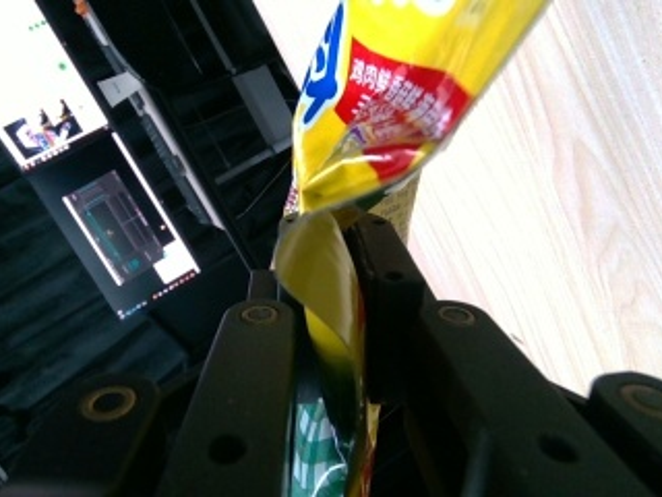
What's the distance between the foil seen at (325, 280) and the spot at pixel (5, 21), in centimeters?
177.1 cm
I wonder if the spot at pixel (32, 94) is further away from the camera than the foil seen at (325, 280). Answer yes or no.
Yes
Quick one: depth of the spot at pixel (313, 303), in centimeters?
7.5 cm
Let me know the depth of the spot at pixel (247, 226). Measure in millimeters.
1895 mm
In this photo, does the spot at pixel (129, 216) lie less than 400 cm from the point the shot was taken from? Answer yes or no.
Yes
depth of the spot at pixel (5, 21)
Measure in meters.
1.331 m
